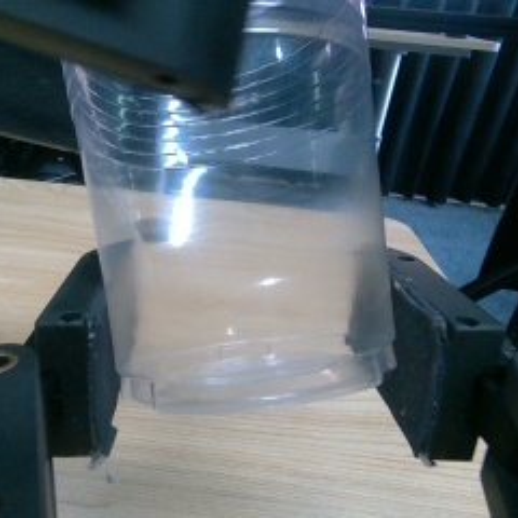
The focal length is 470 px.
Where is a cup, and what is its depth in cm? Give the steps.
Location: (238, 206)
Endpoints: (97, 229), (379, 186)
Apparent size = sqrt((379 - 97)**2 + (229 - 186)**2) = 285 px
Real size ~ 4.9 cm
Distance from the camera = focal length * real size / apparent size = 470 * 4.9 / 285 = 8.1 cm
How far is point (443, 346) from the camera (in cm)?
7.5
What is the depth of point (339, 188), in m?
0.076
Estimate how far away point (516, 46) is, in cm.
182.9
